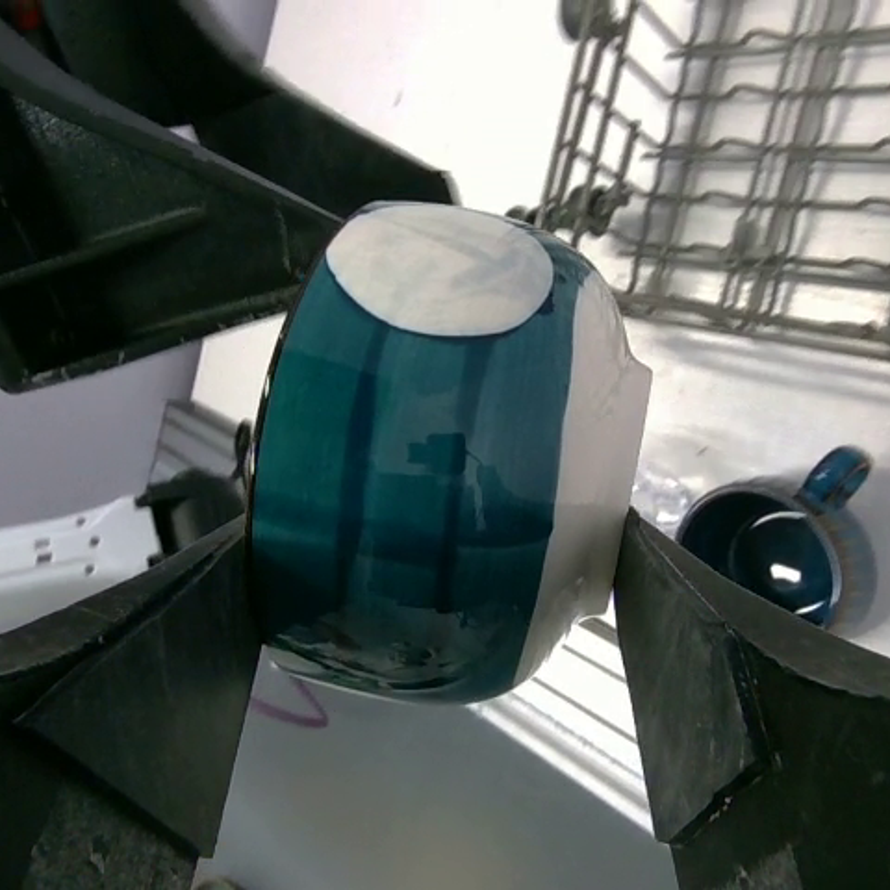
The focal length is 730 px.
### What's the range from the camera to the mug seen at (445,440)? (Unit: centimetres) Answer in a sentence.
The mug seen at (445,440) appears at a camera distance of 11.1 centimetres.

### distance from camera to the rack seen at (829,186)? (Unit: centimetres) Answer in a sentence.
The estimated depth of the rack seen at (829,186) from the camera is 36.4 centimetres.

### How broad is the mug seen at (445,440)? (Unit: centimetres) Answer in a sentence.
A grasp on the mug seen at (445,440) requires a jaw opening of about 6.7 centimetres.

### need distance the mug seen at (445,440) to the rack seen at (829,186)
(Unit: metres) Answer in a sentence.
The straight-line distance between the mug seen at (445,440) and the rack seen at (829,186) is 0.339 metres.

